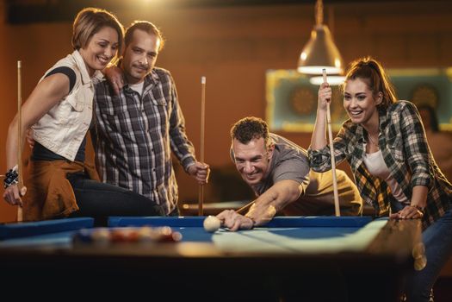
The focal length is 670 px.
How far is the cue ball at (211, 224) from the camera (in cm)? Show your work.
Edge pixels: (203, 224), (221, 224)
Actual size ≈ 6.5 cm
Apparent size = 221 − 203 = 18 px
Distance = focal length × actual size ÷ apparent size = 670 × 6.5 ÷ 18 = 241.9 cm
